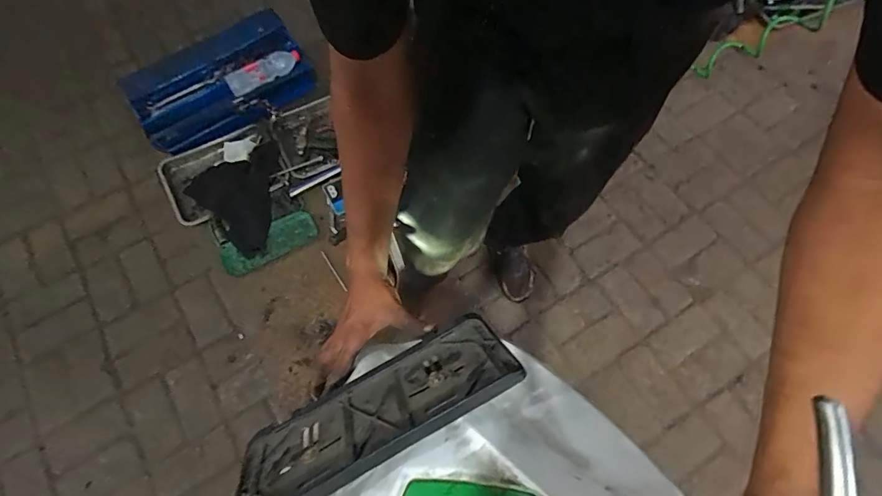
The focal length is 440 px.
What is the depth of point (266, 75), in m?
1.39
